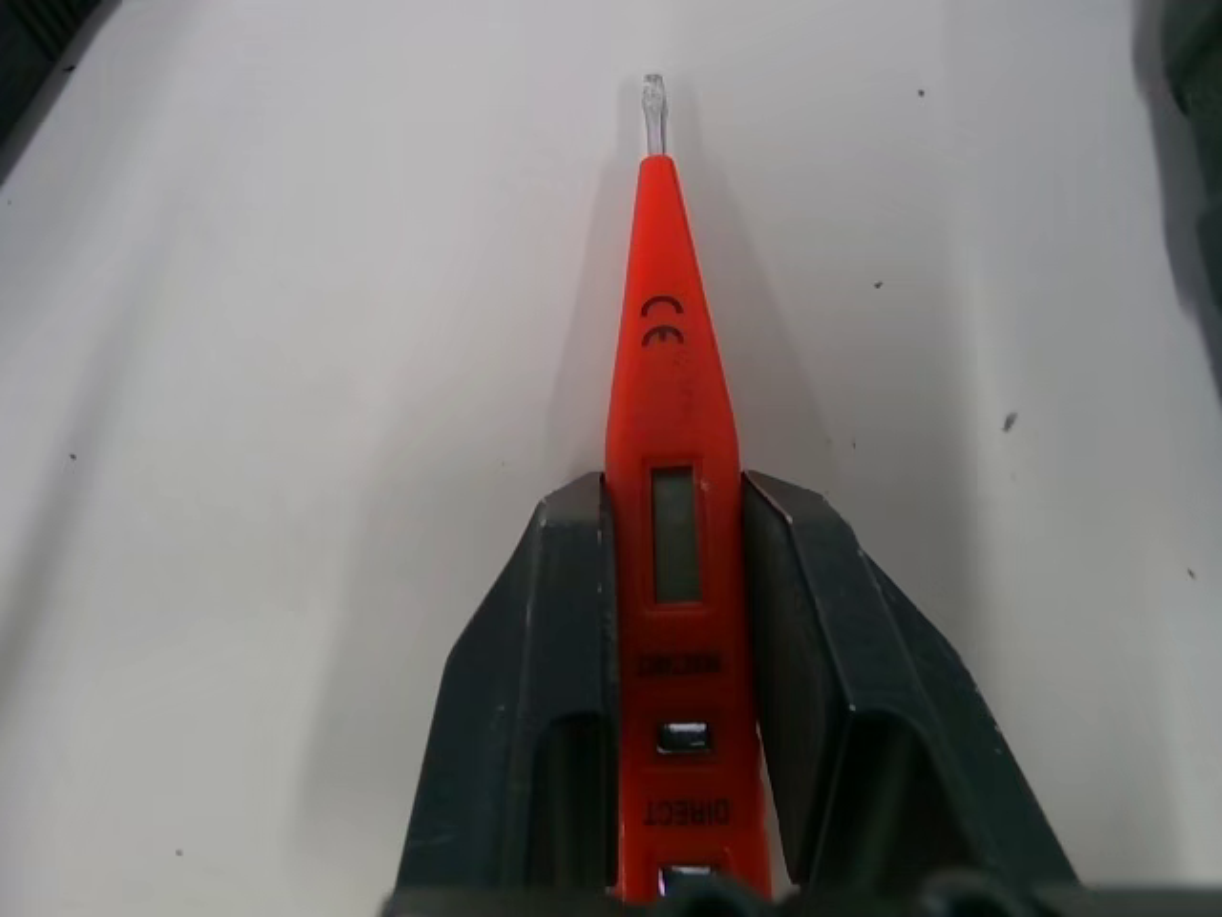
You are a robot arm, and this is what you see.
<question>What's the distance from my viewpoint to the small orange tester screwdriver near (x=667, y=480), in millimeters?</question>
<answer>87</answer>
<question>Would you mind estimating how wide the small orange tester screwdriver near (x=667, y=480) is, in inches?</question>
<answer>0.6</answer>
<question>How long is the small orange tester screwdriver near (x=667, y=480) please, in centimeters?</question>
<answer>9.0</answer>
